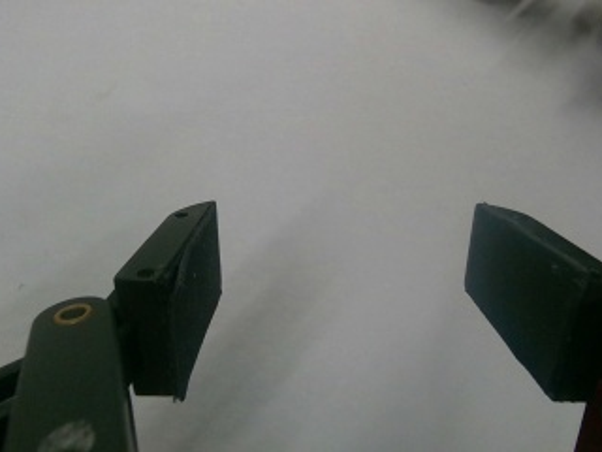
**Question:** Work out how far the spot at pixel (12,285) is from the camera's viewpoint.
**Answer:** 13.5 centimetres

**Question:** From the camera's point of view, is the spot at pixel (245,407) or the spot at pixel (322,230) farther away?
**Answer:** the spot at pixel (322,230)

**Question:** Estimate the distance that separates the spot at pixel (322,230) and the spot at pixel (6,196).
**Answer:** 12.0 centimetres

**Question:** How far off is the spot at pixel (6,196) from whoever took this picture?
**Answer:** 14.9 centimetres

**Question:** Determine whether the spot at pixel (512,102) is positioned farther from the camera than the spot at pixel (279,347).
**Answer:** yep

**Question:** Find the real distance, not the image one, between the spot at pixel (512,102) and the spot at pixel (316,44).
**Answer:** 12.8 centimetres

